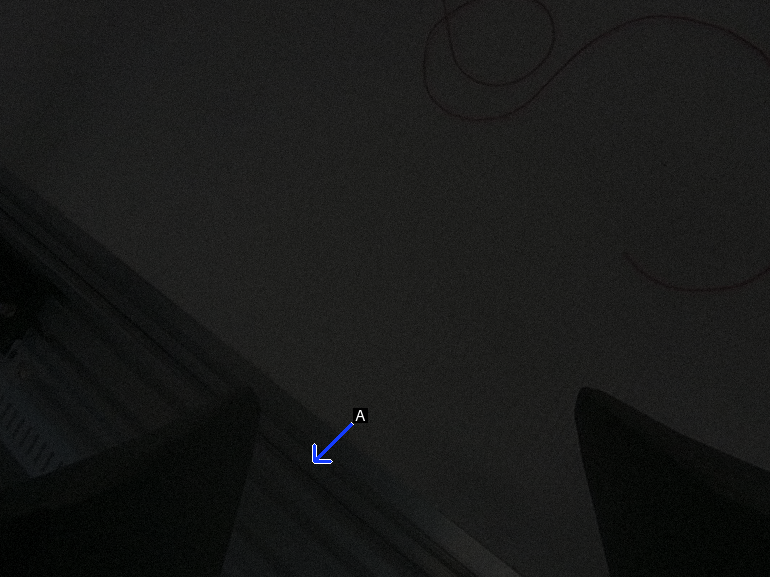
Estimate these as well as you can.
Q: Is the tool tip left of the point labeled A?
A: nope
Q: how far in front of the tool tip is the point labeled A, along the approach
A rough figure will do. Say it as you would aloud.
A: seven centimetres
